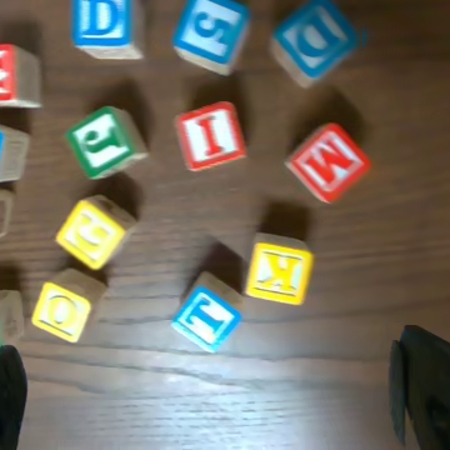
1. Measured only along the gripper's pointing direction, how far away from the fingertips is the yellow cube @ x=281, y=264, in metres? Reply in plain English.
0.117 m.
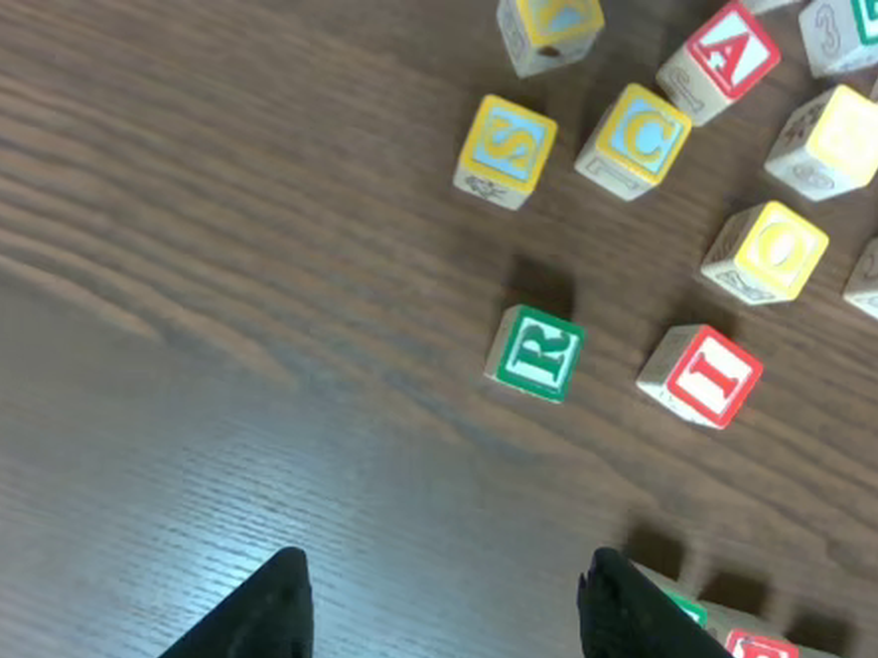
2. Measured only along the gripper's pointing direction, how far away from the fingertips is the yellow cube @ x=765, y=251, in metres? Reply in plain English.
0.171 m.
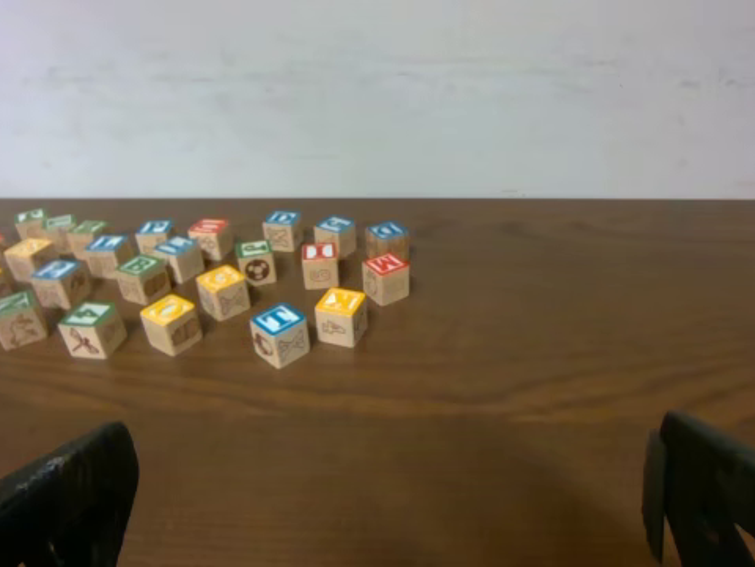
3. Measured only along the gripper's pointing direction, how far away from the fingertips is the cube @ x=282, y=344, in metres? Reply in plain English.
0.230 m.
